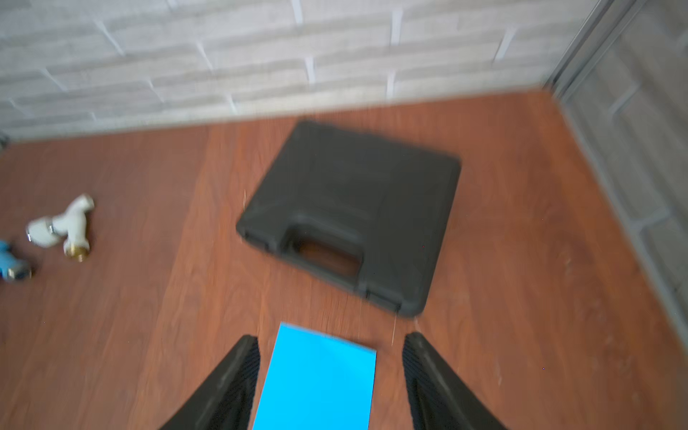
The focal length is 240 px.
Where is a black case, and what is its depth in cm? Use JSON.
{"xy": [357, 191], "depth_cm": 28.9}
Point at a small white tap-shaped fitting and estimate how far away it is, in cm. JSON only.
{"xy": [77, 248], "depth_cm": 37.1}
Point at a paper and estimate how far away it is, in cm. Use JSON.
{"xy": [321, 371], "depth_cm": 27.2}
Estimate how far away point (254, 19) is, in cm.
36.4
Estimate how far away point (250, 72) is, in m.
0.43
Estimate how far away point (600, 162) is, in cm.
34.1
